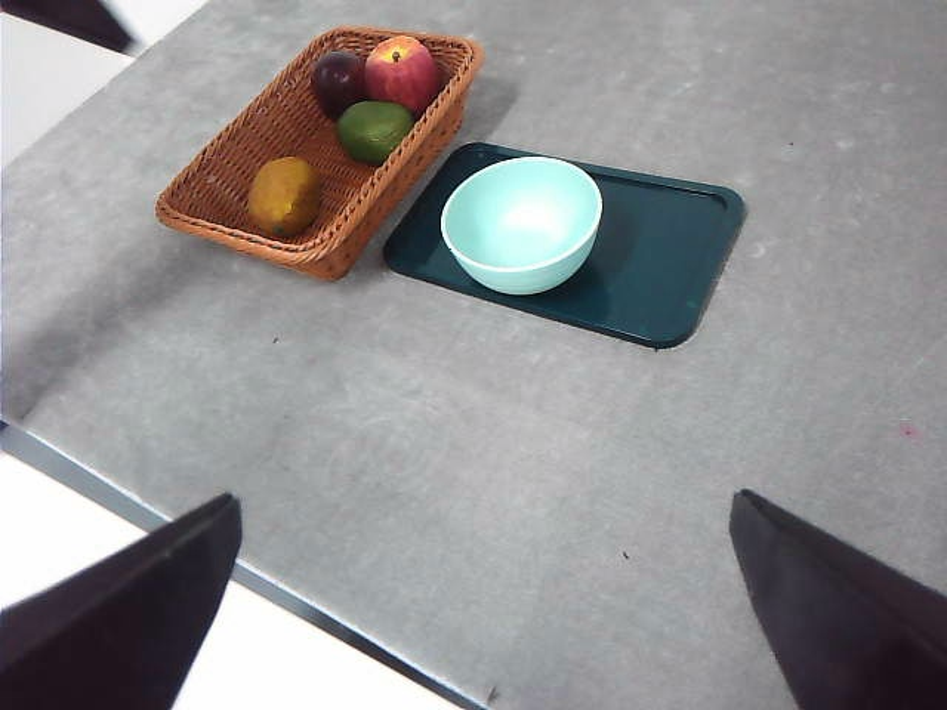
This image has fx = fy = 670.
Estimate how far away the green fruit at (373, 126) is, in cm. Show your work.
Actual size ≈ 6.4 cm
Edge pixels: (347, 153), (397, 103)
Size in the image = √((397 - 347)² + (153 - 103)²) = 71 px
Depth = focal length · actual size / size in the image = 670 · 6.4 / 71 = 60.4 cm
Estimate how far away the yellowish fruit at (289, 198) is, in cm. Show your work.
Actual size ≈ 6.2 cm
Edge pixels: (247, 198), (320, 198)
Size in the image = 320 - 247 = 73 px
Depth = focal length · actual size / size in the image = 670 · 6.2 / 73 = 56.9 cm
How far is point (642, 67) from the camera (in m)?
0.66
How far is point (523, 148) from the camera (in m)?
0.63
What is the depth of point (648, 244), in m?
0.53
